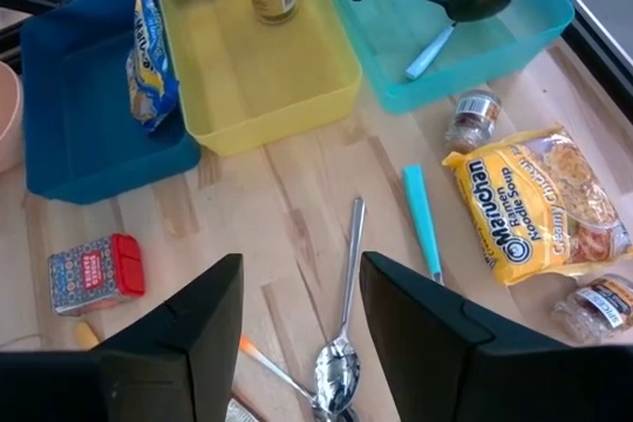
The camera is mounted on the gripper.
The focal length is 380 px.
Q1. Project the fingertip-to-ramen packet seen at (539, 205) vector onto the approach axis: how long is it?
A1. Approximately 21.4cm.

Q2. can u tell if the ramen packet seen at (539, 205) is left or right of gripper
A2. Right.

Q3. does the blue-handled utensil seen at (428, 52) fall within 100cm of gripper tips
A3. Yes.

